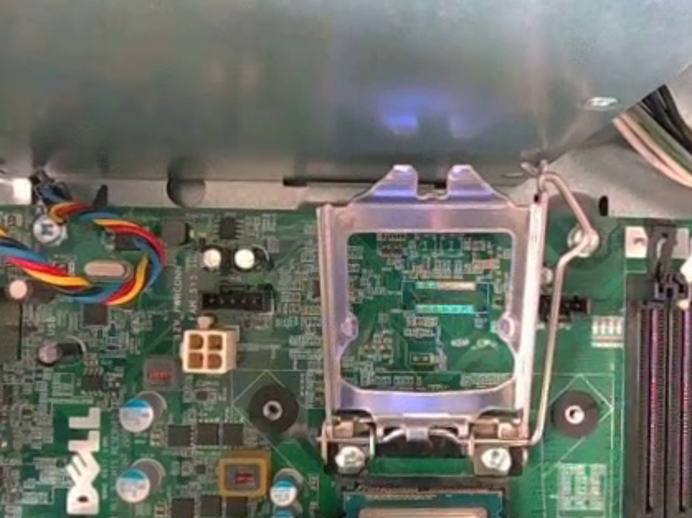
1. Is the motherboard at (23, 426) nearer to the camera than pixel (446, 106), or the other way round? Tell me briefly.
Pixel (446, 106) is closer to the camera.
2. Where along the depth axis is the lever at (554, 320), counting from the camera? Tell me briefly.
Depth: 6.1 inches.
3. How much more depth does the bracket at (428, 304) have than pixel (111, 2)? Tell me briefly.
The bracket at (428, 304) is farther by 3.7 inches.
4. Using depth, how far is the bracket at (428, 304) from pixel (388, 428)? Tell me briefly.
It comes to 1.3 inches.
5. Ranking pixel (388, 428) and pixel (446, 104) by distance from the camera, which comes out farther? Tell me briefly.
pixel (388, 428)
